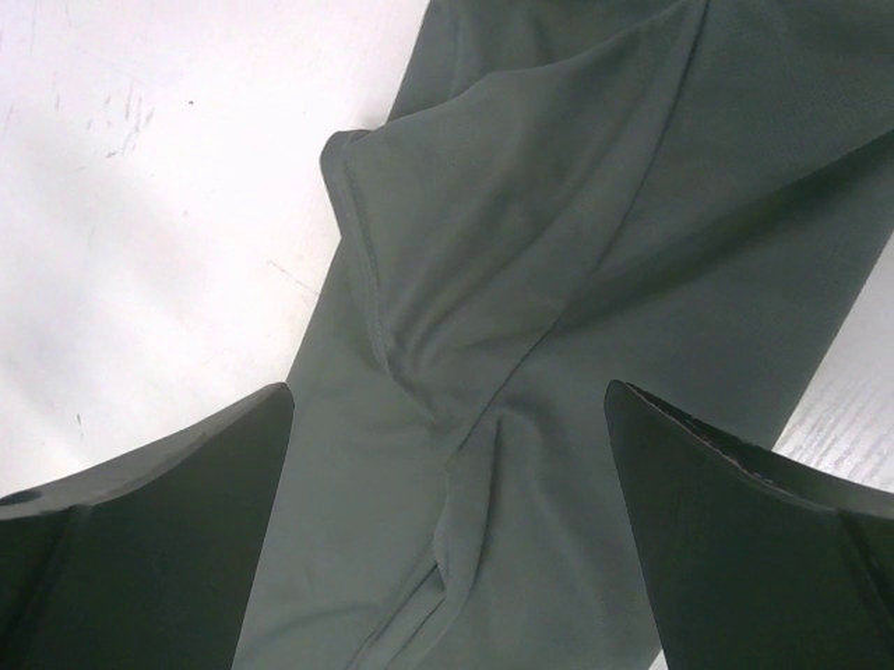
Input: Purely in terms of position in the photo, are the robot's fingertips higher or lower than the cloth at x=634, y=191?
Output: lower
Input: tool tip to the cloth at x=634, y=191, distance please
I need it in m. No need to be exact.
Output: 0.11
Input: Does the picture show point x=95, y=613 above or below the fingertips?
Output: below
